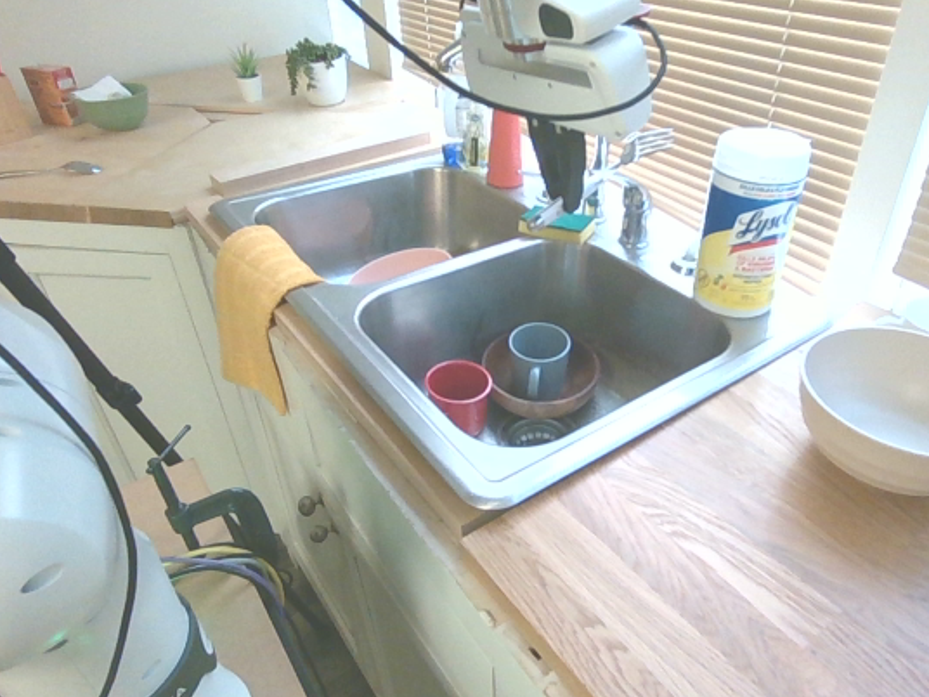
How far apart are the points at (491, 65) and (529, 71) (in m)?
0.052
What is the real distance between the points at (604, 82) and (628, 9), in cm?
5.0
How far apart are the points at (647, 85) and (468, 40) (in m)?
0.182
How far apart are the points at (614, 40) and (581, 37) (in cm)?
2.7
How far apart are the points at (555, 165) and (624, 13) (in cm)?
16.4
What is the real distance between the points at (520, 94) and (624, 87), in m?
0.120
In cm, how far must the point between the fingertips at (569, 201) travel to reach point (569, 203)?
1.6
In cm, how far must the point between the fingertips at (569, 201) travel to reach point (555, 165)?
4.2
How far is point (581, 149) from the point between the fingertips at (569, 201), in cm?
6.0
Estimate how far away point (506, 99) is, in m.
0.605
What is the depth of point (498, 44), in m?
0.574
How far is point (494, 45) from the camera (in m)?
0.579
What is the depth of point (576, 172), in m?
0.617
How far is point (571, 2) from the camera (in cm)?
46.9
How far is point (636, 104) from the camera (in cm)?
50.8
